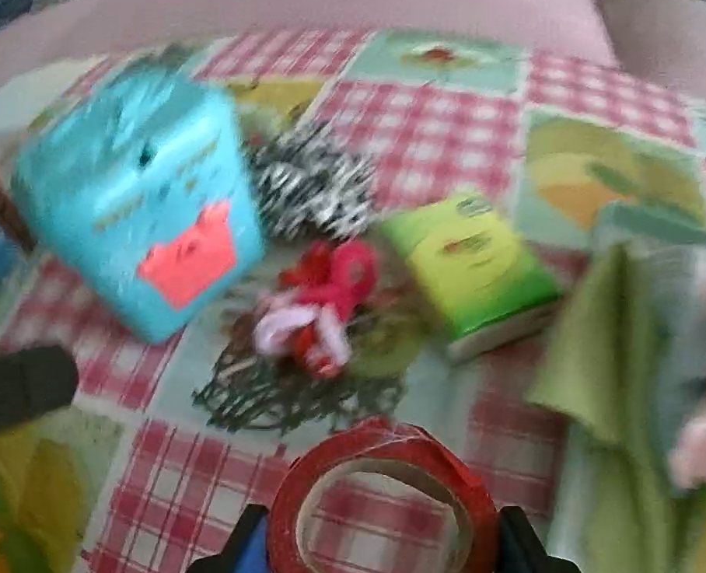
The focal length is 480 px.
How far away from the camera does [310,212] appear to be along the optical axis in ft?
0.62

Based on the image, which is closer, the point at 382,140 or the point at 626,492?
the point at 626,492

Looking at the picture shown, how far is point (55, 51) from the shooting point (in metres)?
0.54

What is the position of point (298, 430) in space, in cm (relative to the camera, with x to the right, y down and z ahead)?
(-2.0, 5.1, 16.4)

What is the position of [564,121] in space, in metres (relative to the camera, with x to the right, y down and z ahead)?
(0.126, -0.108, 0.264)

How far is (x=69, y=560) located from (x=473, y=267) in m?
0.19

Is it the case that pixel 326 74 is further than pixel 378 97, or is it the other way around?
pixel 326 74

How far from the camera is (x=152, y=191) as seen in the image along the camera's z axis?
14.3cm

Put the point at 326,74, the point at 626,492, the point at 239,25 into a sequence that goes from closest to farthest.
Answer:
the point at 626,492, the point at 326,74, the point at 239,25

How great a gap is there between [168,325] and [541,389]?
0.14m

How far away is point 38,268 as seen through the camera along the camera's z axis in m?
0.24

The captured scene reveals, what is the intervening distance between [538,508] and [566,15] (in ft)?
1.60

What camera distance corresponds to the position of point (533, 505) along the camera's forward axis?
139mm

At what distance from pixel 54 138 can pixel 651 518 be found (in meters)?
0.25

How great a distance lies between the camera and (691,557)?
0.10 meters

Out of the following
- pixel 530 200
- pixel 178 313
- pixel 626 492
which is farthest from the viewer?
pixel 530 200

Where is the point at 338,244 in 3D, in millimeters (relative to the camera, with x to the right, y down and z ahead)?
(-6, -18, 201)

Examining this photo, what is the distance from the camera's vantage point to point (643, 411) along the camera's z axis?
0.12 m

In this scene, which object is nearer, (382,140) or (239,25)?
(382,140)

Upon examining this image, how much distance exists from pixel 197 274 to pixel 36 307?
0.390ft

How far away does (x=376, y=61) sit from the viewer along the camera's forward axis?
321mm

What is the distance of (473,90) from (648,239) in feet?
0.52

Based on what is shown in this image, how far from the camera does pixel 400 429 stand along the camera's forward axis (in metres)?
0.12
